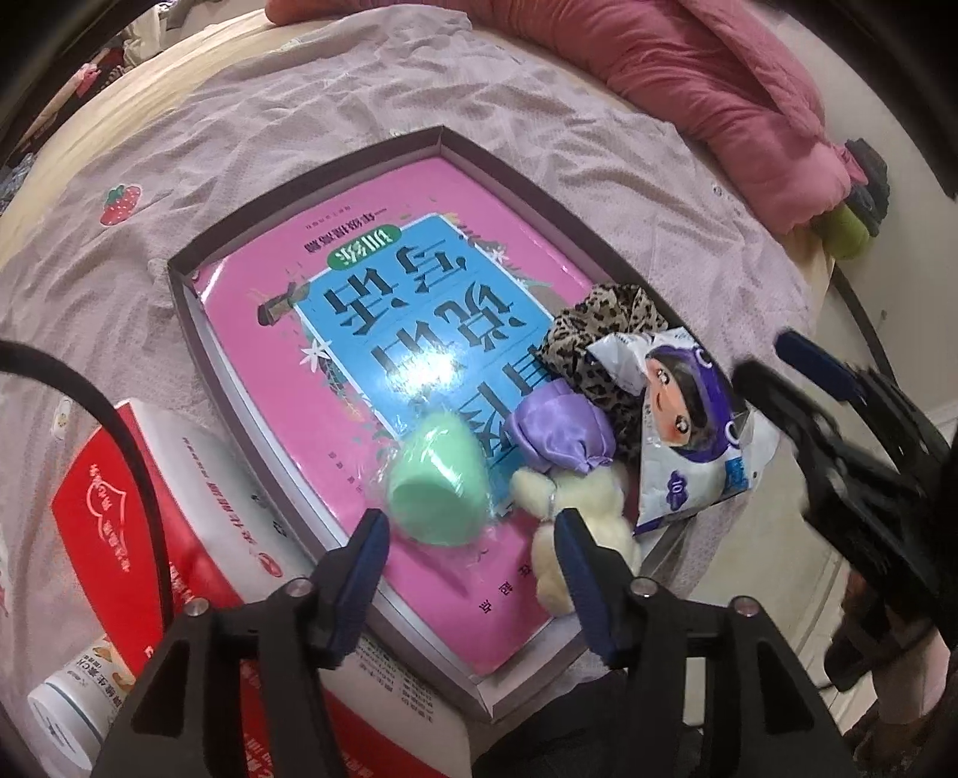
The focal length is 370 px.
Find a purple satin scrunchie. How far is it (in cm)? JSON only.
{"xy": [560, 434], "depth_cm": 15.0}
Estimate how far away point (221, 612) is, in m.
0.066
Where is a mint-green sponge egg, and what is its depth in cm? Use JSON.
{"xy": [440, 482], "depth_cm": 13.4}
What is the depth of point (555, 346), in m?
0.179
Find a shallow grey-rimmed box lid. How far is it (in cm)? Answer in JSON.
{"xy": [179, 281], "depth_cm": 15.7}
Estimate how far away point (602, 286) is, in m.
0.193
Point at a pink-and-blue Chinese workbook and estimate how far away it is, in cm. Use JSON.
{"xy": [383, 287], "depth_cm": 19.9}
